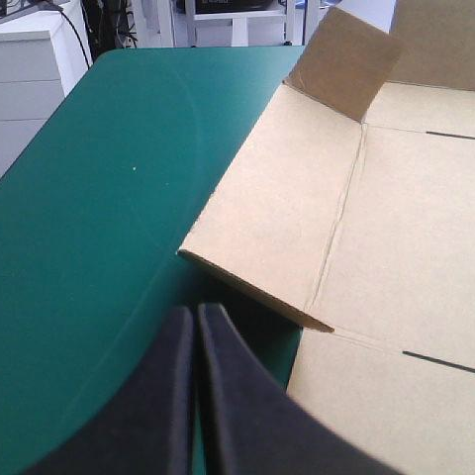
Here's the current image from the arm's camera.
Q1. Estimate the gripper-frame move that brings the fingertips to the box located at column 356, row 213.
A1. 5.5 inches right / 2.9 inches down / 11.1 inches forward

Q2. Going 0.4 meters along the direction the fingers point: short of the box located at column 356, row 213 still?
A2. nope

